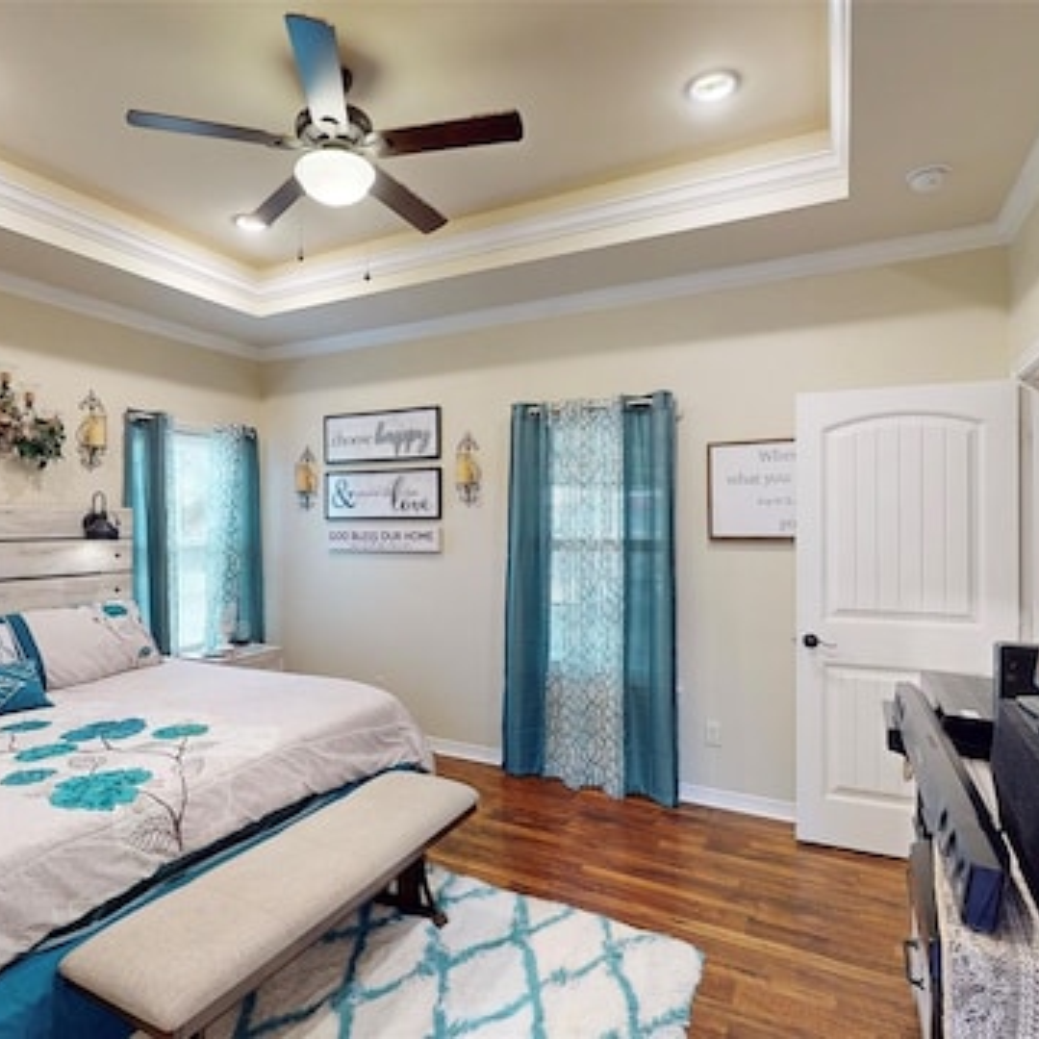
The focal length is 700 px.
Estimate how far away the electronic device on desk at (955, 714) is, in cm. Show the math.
Edge pixels: (965, 673), (966, 758)
Real span ≈ 18.1 cm
Apparent span = sqrt((966 - 965)^2 + (758 - 673)^2) = 85 px
Distance = focal length * real span / apparent span = 700 * 18.1 / 85 = 149.1 cm
